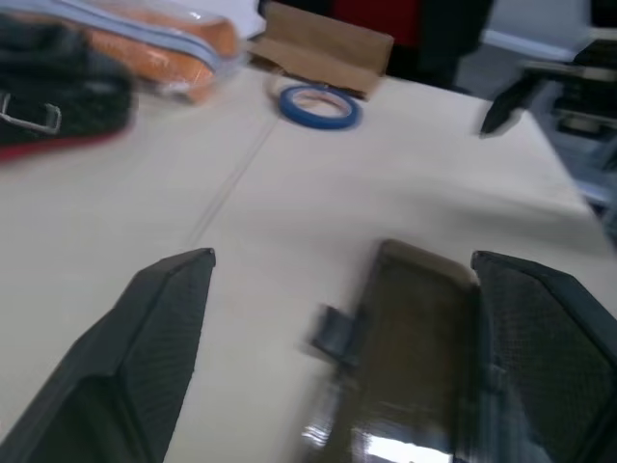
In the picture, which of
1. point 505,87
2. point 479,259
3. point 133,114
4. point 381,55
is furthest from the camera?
point 381,55

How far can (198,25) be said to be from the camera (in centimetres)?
48.2

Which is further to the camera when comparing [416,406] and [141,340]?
[416,406]

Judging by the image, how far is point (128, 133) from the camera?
37.7cm

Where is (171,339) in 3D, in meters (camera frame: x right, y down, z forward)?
(-0.026, 0.020, 0.072)

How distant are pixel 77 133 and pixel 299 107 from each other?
0.803 feet

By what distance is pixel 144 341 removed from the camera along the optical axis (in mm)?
62

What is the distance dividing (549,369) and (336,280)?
19.8cm

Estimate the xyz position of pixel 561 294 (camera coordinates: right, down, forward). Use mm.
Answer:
(47, 11, 70)

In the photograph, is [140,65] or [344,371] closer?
[344,371]

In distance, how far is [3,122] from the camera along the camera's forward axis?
11.05 inches

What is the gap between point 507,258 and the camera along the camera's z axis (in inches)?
3.54

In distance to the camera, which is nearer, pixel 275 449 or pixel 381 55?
pixel 275 449

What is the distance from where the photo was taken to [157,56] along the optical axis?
0.425 metres

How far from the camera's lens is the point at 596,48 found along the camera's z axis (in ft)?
0.790

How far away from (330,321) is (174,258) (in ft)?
0.525

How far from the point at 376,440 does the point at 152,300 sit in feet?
0.530

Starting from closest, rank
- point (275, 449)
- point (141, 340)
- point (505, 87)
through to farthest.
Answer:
point (141, 340), point (275, 449), point (505, 87)

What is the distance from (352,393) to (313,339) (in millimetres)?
39

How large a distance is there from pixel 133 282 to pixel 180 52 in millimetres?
437

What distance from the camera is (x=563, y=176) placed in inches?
18.87

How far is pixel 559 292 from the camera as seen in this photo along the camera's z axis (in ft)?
0.230

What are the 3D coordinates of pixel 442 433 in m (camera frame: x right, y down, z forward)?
(0.069, 0.104, 0.194)
